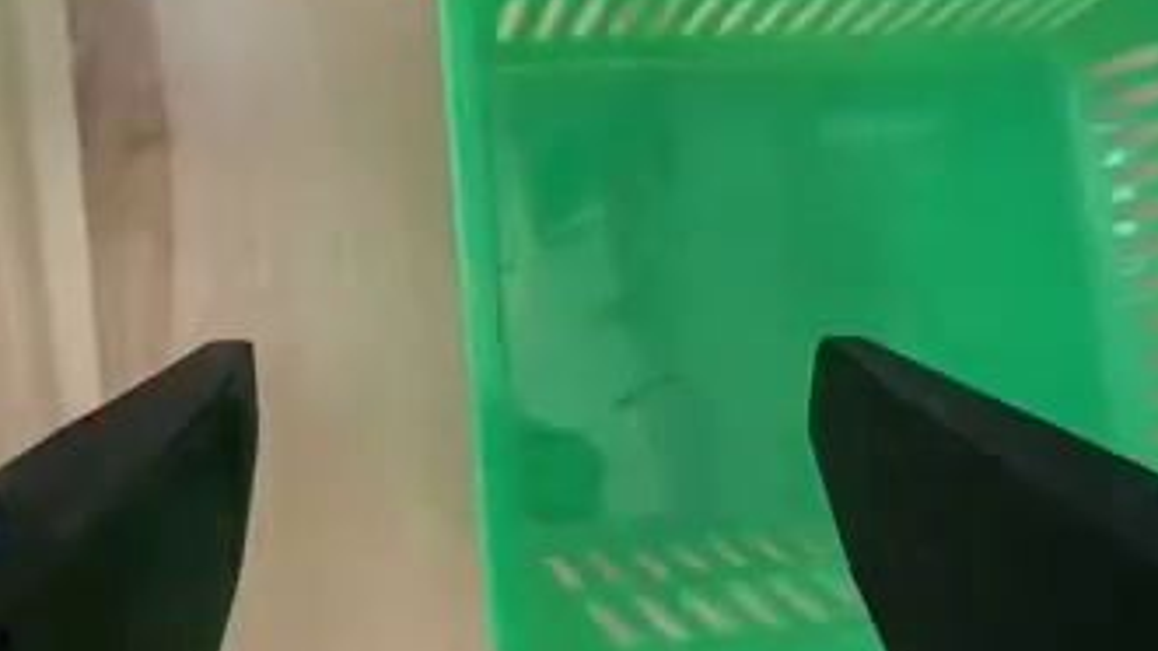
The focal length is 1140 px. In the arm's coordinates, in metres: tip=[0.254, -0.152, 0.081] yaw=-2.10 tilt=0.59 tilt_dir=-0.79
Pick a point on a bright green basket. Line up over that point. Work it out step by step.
Bright green basket: at (932, 264)
Going straight down, the gripper lands at: (409, 421)
Error right in the image ≈ 0.109 m
Error up in the image ≈ 0.031 m
Image right, in the arm's axes = (cos(yaw), sin(yaw)) = (cos(-2.10), sin(-2.10)) = (-0.505, -0.863)
Image up, in the arm's axes = (-sin(yaw), cos(yaw)) = (0.863, -0.505)
Move = error right × image right + error up × image up = 0.109 × (-0.505, -0.863) + 0.031 × (0.863, -0.505) = (-0.028, -0.110) m
New position = tip + move = (0.254, -0.152) + (-0.028, -0.110) = (0.226, -0.262) m
Distance to move = √((-0.028)² + (-0.110)²) = 0.114 m
Lined up already (within 0.02 m)? 0.114 ≥ 0.02, so no
